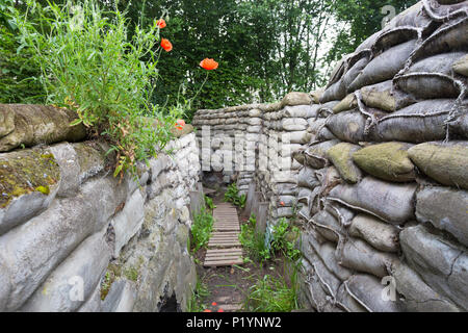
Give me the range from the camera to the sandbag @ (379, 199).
1.721 metres
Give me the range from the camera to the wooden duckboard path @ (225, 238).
4.468 metres
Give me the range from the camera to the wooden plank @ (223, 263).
3.750 metres
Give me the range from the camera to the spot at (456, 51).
1.545 metres
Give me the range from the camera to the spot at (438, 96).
1.588 metres
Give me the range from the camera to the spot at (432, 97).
1.621 metres
